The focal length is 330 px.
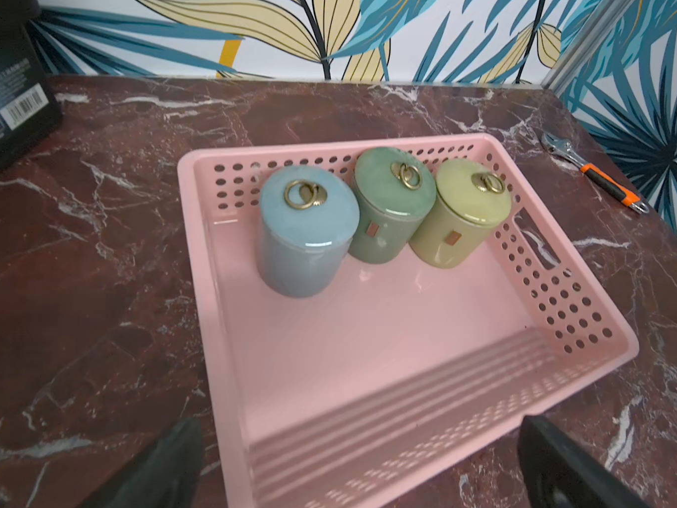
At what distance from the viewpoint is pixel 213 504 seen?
9.33 inches

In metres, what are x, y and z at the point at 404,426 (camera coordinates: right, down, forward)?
(0.057, 0.136, 0.285)

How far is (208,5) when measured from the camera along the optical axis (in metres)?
0.404

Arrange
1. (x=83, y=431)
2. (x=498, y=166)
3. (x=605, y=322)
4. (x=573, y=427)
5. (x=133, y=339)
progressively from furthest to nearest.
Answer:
(x=498, y=166), (x=573, y=427), (x=605, y=322), (x=133, y=339), (x=83, y=431)

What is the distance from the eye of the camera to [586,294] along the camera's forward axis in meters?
0.308

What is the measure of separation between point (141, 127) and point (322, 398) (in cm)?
33.0

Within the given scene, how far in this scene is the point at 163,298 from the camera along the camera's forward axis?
29.6 centimetres

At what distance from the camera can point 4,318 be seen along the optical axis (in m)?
0.264

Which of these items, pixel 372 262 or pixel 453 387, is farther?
pixel 372 262

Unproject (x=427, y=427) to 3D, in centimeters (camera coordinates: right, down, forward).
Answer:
(7.7, 13.9, 28.8)

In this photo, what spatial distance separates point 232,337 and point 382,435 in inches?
5.74

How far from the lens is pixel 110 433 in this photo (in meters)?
0.245

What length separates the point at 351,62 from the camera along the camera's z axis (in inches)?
20.71

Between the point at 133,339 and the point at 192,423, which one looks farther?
the point at 133,339

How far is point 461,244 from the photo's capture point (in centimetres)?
33.1

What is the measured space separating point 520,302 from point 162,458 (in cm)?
38.6

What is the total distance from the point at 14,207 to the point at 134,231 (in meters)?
0.095
